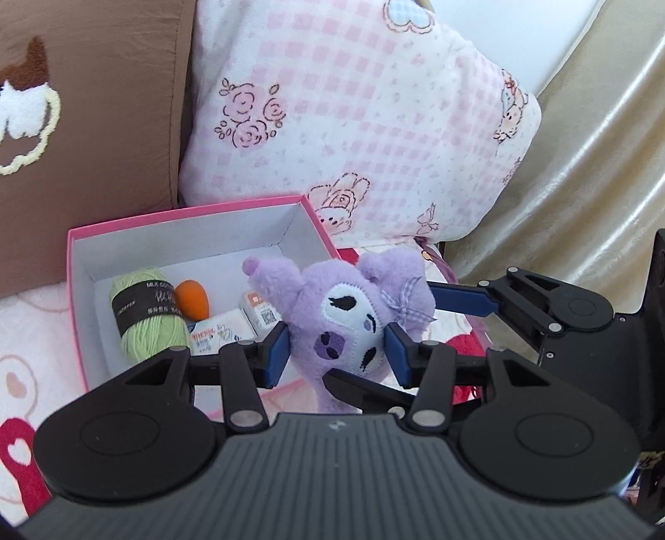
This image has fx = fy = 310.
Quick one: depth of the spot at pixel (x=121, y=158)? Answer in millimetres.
around 229 millimetres
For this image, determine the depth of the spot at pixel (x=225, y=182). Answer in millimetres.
around 335 millimetres
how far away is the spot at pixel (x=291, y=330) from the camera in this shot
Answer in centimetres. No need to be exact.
around 14 centimetres
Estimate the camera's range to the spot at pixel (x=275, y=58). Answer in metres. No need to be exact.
around 0.25 metres
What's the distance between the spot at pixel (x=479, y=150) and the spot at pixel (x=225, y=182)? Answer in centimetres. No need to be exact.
around 40 centimetres
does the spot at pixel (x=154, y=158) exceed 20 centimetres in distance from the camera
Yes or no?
yes
